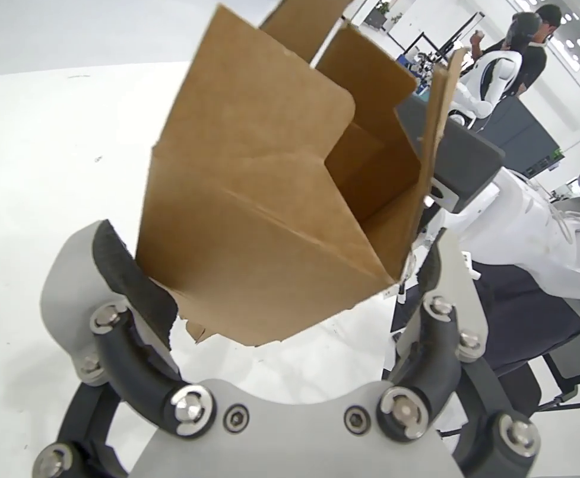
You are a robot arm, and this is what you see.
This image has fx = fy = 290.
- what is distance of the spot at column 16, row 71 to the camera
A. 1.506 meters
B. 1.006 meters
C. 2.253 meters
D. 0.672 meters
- B
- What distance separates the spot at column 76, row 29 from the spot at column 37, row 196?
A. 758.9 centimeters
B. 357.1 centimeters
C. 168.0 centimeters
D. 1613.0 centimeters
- C
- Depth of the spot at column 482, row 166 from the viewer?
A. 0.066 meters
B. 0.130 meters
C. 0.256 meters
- B
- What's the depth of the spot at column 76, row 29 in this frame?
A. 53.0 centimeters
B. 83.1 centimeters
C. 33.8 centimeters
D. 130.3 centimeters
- D
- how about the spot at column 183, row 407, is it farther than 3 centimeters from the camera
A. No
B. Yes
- B
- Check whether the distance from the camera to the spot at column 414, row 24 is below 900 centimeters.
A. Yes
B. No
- A
